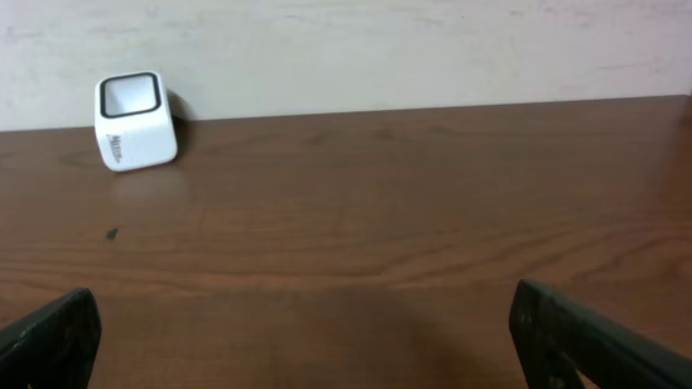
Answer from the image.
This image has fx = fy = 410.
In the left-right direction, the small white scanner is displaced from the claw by 189 millimetres to the left.
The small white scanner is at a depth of 477 millimetres.
